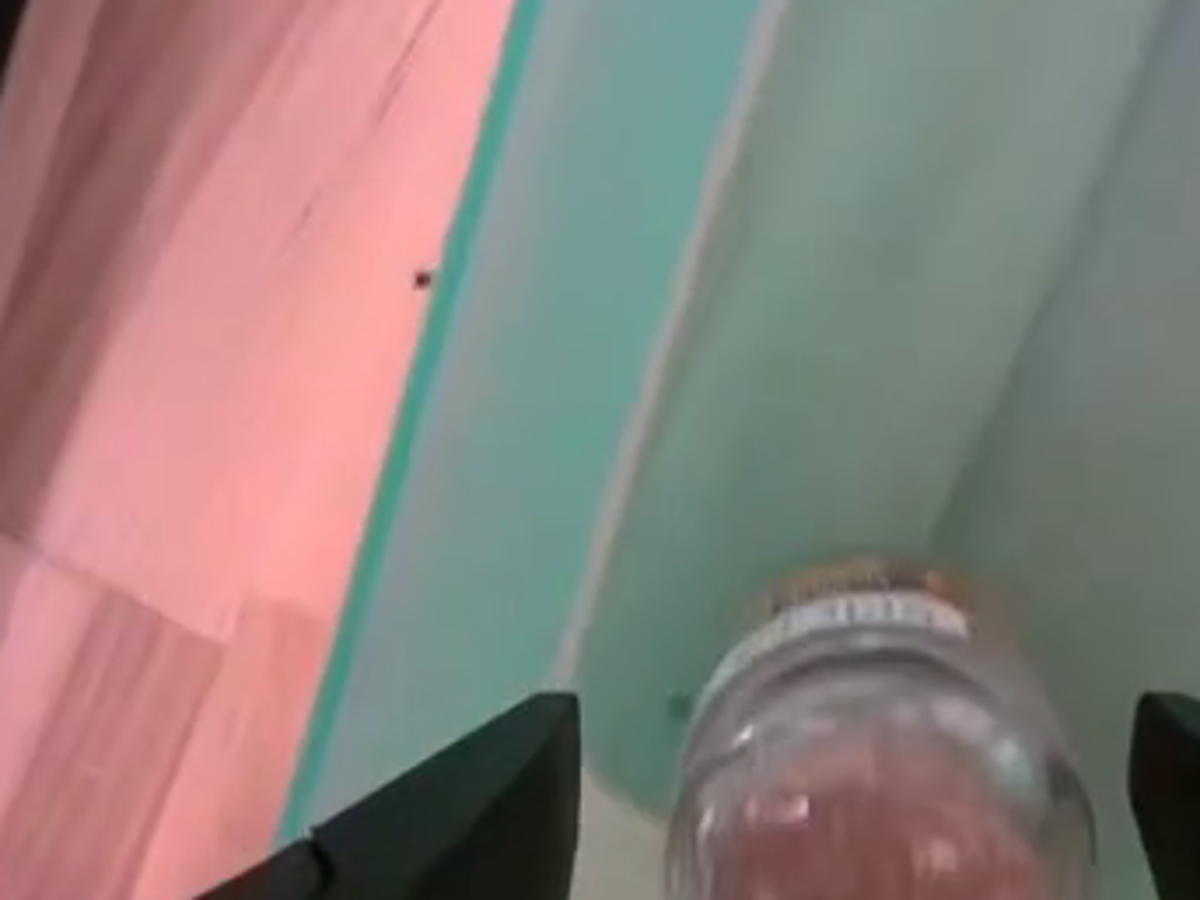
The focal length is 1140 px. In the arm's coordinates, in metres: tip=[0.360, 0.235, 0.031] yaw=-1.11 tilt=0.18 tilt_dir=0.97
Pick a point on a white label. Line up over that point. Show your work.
White label: pixel (897, 611)
Going straight down, the gripper lands at: (866, 738)
Offset right in the image ≈ 0.003 m
Offset up in the image ≈ 0.010 m
Image right, in the arm's axes = (cos(yaw), sin(yaw)) = (cos(-1.11), sin(-1.11)) = (0.445, -0.896)
Image up, in the arm's axes = (-sin(yaw), cos(yaw)) = (0.896, 0.445)
Move = offset right × image right + offset up × image up = 0.003 × (0.445, -0.896) + 0.010 × (0.896, 0.445) = (0.010, 0.002) m
Goal = tip + move = (0.360, 0.235) + (0.010, 0.002) = (0.370, 0.237) m
Length of the move = √(0.010² + 0.002²) = 0.010 m
Lined up already (within 0.02 m)? 0.010 < 0.02, so yes
